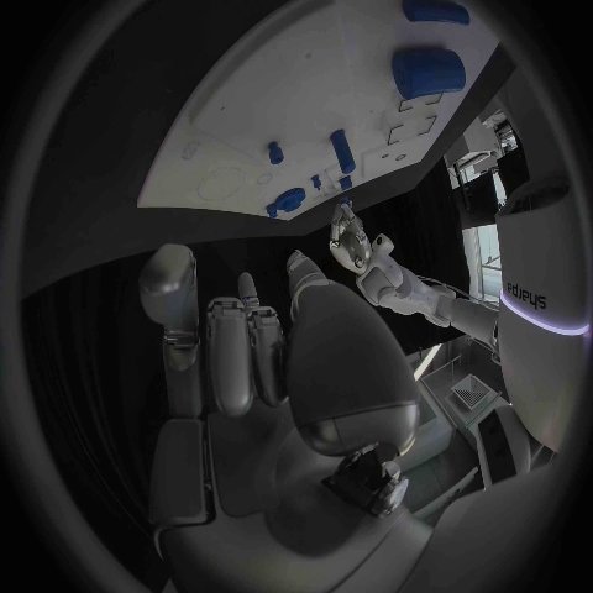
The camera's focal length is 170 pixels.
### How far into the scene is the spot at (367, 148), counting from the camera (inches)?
About 8.3 inches.

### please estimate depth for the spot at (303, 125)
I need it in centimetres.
About 12.0 centimetres.

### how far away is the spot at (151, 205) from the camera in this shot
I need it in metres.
About 0.139 metres.

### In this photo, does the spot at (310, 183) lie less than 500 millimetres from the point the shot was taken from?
Yes.

